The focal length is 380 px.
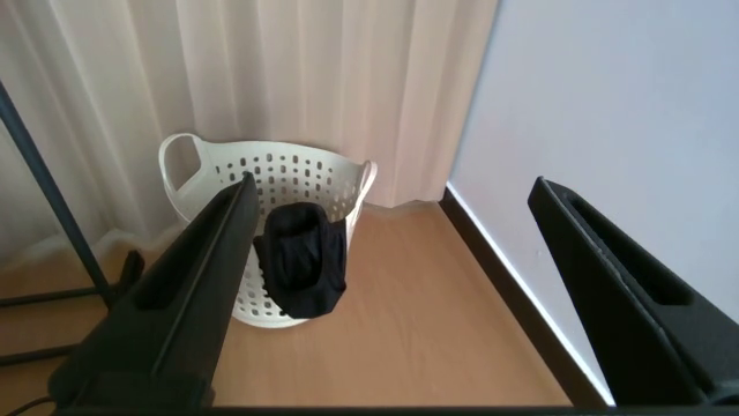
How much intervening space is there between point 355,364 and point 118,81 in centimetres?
83.9

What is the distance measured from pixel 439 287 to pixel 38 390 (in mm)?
940

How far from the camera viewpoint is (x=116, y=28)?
80.5cm

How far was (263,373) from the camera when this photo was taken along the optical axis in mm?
833

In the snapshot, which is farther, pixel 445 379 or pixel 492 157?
pixel 492 157

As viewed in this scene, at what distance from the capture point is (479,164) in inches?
44.30

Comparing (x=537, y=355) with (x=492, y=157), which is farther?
(x=492, y=157)

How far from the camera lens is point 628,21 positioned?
65.2 cm

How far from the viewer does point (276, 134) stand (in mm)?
1016

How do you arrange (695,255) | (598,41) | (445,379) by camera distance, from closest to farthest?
(695,255)
(598,41)
(445,379)

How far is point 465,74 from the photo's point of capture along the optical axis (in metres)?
1.06

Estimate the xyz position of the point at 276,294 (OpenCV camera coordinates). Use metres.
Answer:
(-0.161, 0.151, 0.673)

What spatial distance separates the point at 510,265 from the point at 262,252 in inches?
26.89

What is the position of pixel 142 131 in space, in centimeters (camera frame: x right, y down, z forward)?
(-56.4, -19.7, 94.4)

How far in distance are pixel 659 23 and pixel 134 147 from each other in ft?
3.66

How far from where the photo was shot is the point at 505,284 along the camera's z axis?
1.05m

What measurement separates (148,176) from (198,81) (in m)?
0.31

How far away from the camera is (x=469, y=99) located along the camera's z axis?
43.90 inches

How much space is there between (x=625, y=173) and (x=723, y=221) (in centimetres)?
16.7

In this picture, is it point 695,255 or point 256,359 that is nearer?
point 695,255

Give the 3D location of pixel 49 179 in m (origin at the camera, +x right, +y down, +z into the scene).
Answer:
(-0.546, -0.052, 0.643)

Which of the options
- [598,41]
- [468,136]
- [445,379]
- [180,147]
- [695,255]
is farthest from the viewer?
[468,136]

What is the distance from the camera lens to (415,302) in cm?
102.4
